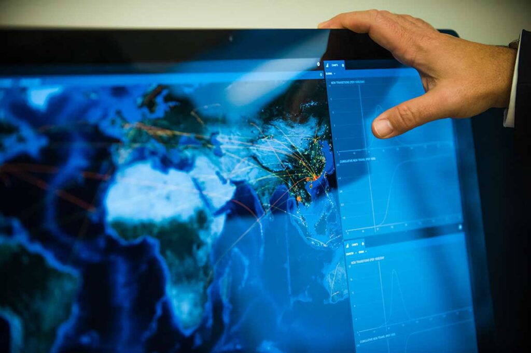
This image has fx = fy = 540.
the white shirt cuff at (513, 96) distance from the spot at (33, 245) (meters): 0.39
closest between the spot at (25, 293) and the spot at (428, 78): spot at (25, 293)
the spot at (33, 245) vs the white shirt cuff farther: white shirt cuff
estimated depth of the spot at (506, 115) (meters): 0.46
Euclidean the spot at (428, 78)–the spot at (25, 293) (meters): 0.34
